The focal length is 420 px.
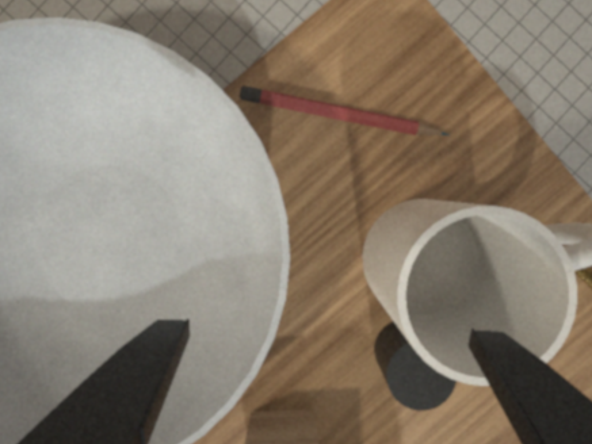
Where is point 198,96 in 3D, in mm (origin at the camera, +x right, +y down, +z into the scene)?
(-44, -57, 188)

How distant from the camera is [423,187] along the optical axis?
23.1 centimetres

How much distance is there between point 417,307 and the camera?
233mm

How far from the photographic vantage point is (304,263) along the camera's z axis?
0.235 metres

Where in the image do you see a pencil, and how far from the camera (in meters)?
(336, 111), 0.220 meters

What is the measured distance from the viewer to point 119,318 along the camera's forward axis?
0.233 meters

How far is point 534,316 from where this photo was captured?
0.567 ft

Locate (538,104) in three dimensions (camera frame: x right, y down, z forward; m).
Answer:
(0.134, -0.065, 0.228)

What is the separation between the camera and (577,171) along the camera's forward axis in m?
0.231

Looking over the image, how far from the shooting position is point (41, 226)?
22.9 centimetres

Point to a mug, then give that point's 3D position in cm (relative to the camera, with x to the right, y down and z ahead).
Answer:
(477,278), at (9.8, 3.0, 22.9)

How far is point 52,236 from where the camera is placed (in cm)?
22.9

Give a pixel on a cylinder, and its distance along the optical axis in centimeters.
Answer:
(409, 372), 20.6 centimeters

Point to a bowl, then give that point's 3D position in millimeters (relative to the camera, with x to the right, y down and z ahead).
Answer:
(61, 234), at (-126, 6, 229)

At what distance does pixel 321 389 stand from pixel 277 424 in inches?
1.19

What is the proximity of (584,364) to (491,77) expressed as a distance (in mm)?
168
